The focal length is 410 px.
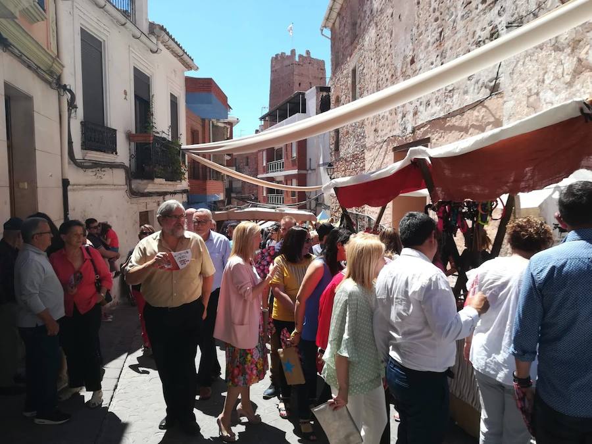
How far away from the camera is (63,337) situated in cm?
374

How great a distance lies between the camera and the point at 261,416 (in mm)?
3588

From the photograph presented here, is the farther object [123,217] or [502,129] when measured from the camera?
[123,217]

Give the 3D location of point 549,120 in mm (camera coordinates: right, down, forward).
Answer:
(1565, -625, 2514)

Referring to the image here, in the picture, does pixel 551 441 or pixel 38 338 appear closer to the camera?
pixel 551 441

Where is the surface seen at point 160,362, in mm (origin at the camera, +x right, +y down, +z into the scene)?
(-1116, 1156, 3346)

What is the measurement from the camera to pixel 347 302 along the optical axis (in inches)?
98.2

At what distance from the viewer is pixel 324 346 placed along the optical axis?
9.46ft

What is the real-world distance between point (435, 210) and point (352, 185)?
39.5 inches

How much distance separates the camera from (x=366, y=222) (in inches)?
436

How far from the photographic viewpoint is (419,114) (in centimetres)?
776

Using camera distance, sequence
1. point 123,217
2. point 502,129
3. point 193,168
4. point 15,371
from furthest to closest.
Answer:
point 193,168, point 123,217, point 15,371, point 502,129

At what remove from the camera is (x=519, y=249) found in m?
2.42

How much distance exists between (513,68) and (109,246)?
6376 mm

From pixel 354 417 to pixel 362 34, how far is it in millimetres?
11264

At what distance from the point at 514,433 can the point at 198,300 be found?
2429 mm

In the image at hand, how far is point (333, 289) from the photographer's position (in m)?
2.83

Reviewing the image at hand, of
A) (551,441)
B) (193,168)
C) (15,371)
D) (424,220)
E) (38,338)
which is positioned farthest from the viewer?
(193,168)

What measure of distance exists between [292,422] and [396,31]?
8.31 m

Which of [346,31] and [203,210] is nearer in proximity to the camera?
[203,210]

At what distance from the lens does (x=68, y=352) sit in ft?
12.4

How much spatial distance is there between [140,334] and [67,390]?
2.16m

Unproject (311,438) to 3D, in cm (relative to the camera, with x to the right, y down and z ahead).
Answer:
(12, 170, 319)
